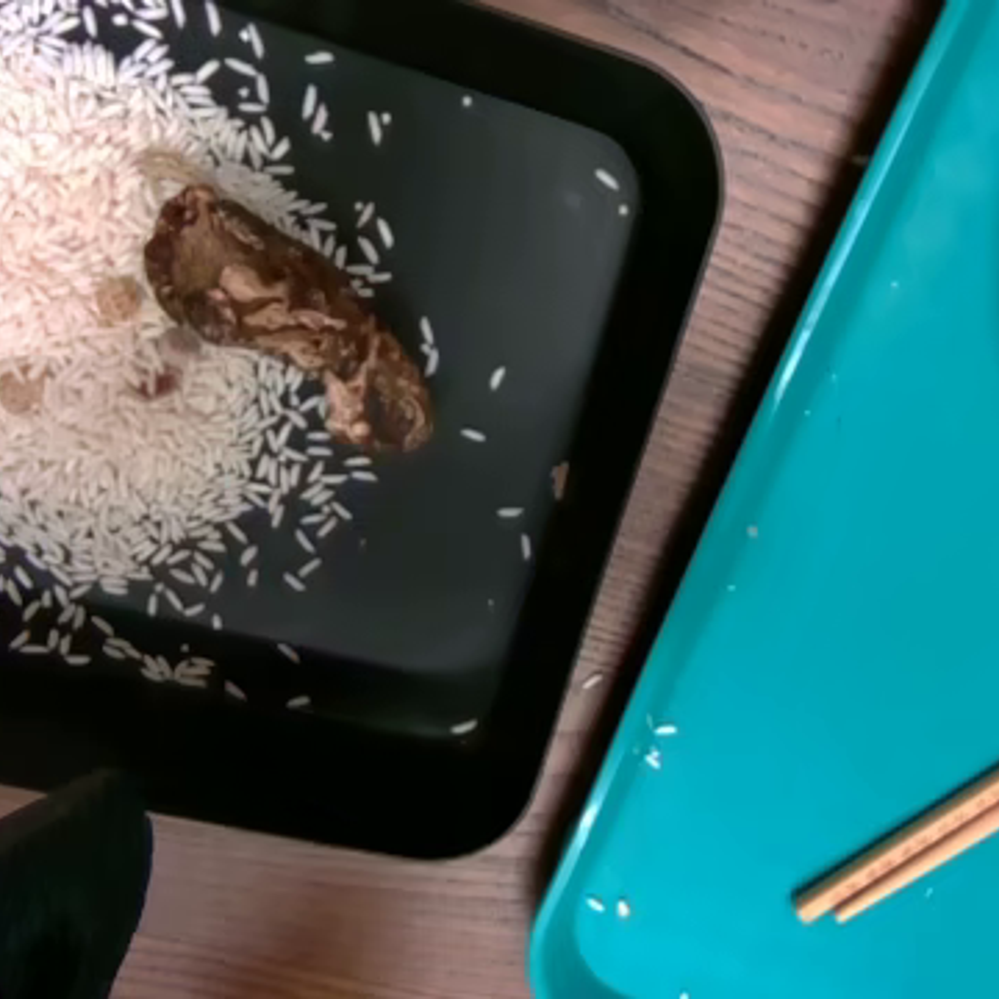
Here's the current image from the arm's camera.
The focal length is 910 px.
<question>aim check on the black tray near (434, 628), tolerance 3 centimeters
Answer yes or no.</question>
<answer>No</answer>
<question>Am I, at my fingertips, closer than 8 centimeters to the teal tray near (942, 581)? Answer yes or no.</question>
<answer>No</answer>
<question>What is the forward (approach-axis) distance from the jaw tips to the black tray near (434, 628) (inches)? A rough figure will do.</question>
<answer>5</answer>
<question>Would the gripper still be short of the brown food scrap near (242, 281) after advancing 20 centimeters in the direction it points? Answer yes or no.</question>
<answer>No</answer>
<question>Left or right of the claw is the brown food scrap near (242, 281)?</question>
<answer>left</answer>
